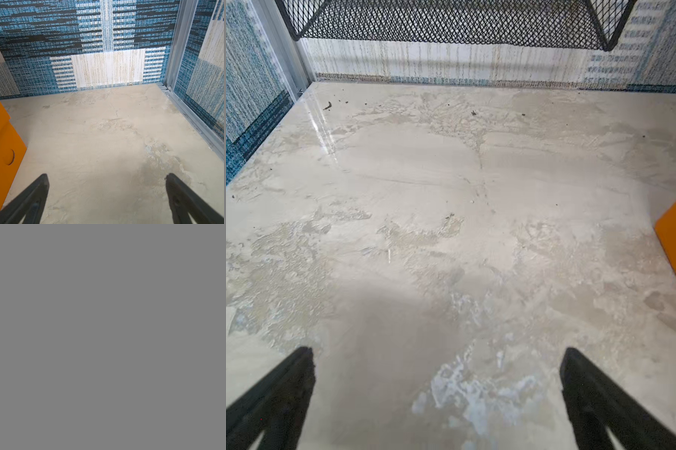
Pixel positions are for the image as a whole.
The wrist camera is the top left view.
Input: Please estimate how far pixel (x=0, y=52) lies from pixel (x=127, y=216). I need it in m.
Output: 0.526 m.
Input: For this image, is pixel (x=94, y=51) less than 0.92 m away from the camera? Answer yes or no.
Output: Yes.
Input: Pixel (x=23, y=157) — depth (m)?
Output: 0.247 m.
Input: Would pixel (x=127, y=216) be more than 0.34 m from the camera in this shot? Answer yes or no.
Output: No.
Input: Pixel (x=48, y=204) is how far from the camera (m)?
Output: 0.187 m.
